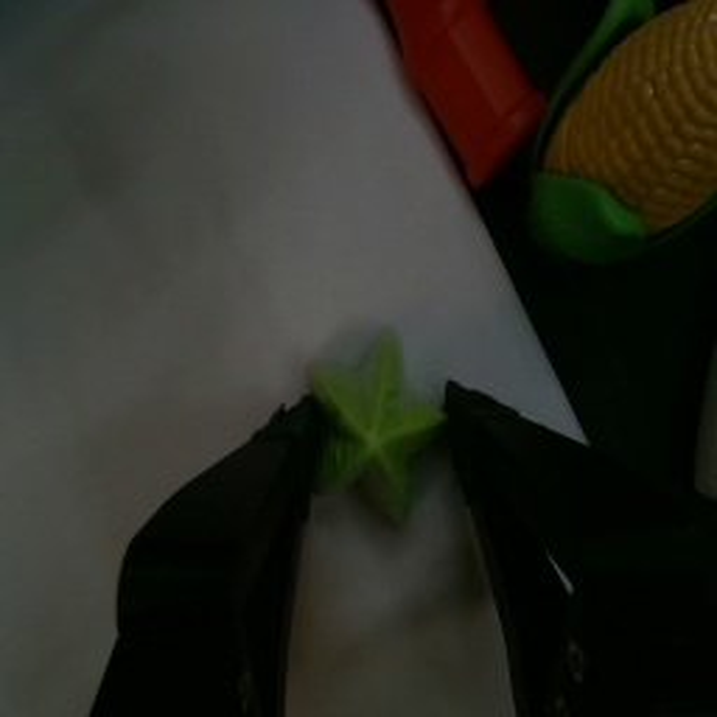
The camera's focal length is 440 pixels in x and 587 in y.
Q: i need the depth for point (65,231)
Tell me briefly.
A: Looks like 15.1 cm.
Q: how far away is point (348,267) from the camera in this shot
Tell me briefly.
A: About 15.2 cm.
Q: How far does the camera sit from point (57,497)? Tell me briefly.
A: Maybe 14.3 cm.
Q: Point (180,429) vs point (670,561): how much deeper into the scene is the first? Tell me briefly.
A: About 7.5 cm.
Q: Depth-wise, how much farther is point (37,323) than point (236,508)? Tell me briefly.
A: Something like 6.6 cm.
